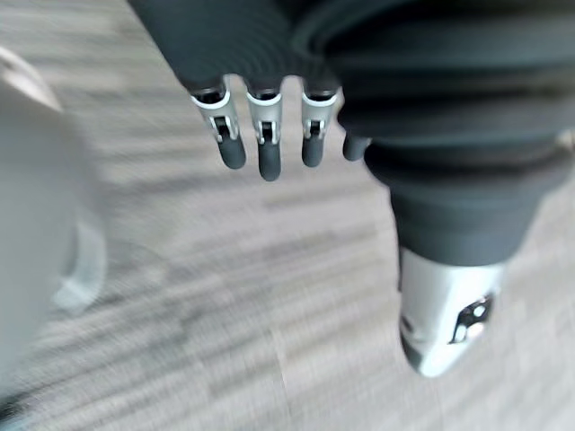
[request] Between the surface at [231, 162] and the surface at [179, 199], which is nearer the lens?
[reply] the surface at [231, 162]
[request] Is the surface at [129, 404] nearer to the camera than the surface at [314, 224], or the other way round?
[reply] the surface at [129, 404]
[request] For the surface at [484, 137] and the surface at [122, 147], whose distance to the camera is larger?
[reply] the surface at [122, 147]
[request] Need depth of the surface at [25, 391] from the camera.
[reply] around 41.9 centimetres
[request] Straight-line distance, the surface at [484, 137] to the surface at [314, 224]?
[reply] around 64.3 centimetres
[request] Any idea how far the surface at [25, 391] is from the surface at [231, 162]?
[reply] around 55.0 centimetres
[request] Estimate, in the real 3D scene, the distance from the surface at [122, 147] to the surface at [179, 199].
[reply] around 13.2 centimetres
